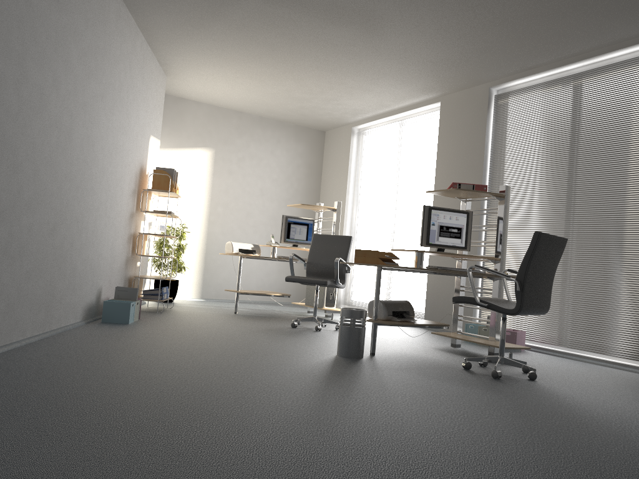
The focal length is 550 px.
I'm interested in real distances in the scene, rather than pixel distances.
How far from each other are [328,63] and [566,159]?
109 inches

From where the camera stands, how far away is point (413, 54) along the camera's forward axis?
5856 millimetres

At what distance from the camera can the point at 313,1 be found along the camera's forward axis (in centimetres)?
487

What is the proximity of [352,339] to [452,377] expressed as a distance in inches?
32.0

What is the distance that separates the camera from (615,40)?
16.8 feet

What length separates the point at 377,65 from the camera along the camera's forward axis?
6246 mm

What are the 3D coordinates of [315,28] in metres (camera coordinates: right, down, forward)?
(-0.04, -2.07, 5.41)

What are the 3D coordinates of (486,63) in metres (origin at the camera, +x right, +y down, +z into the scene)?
(1.79, -1.89, 5.92)

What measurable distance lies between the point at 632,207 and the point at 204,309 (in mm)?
4885

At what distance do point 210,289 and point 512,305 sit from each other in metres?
5.35

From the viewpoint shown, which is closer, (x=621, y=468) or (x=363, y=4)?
(x=621, y=468)

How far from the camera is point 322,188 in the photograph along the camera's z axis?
31.0ft

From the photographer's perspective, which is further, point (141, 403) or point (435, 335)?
point (435, 335)

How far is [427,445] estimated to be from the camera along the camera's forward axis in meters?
2.24

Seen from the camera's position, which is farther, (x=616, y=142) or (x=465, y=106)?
(x=465, y=106)

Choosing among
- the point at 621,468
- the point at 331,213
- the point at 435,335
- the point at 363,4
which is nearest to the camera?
the point at 621,468

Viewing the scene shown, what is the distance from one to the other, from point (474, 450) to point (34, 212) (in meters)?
3.09

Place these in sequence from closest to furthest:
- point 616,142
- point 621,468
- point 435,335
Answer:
1. point 621,468
2. point 616,142
3. point 435,335

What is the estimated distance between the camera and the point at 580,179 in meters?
5.45

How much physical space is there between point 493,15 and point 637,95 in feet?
5.05

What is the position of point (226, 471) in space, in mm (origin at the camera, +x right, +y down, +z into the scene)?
(-301, 749, 1787)

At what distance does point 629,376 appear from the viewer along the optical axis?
4502 millimetres

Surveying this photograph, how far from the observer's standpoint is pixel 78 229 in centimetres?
455
